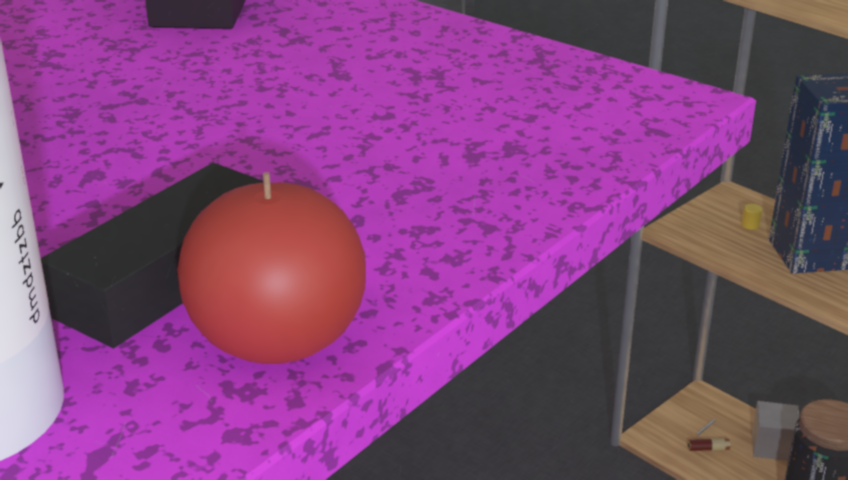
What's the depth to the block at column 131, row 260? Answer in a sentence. The depth of the block at column 131, row 260 is 52.4 centimeters.
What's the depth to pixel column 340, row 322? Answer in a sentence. The depth of pixel column 340, row 322 is 49.3 centimeters.
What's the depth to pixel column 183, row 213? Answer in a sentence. The depth of pixel column 183, row 213 is 55.7 centimeters.
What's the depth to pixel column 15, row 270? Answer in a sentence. The depth of pixel column 15, row 270 is 44.1 centimeters.
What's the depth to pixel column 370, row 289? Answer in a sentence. The depth of pixel column 370, row 289 is 55.9 centimeters.
